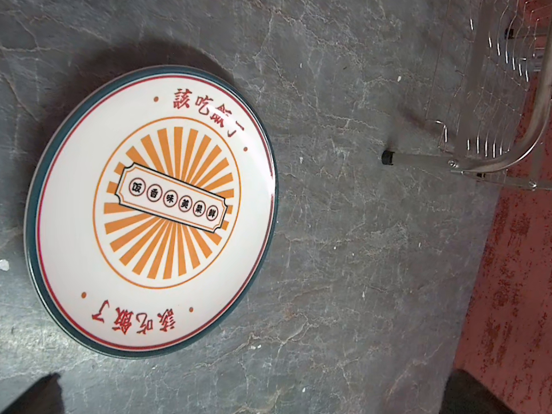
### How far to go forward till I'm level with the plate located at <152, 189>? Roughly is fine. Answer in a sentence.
Projected onto the approach axis, the distance from the fingertips to the plate located at <152, 189> comes to 6 inches.

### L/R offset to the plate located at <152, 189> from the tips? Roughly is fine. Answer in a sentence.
The TCP must translate sideways to align with the plate located at <152, 189>, by 3 inches to the left.

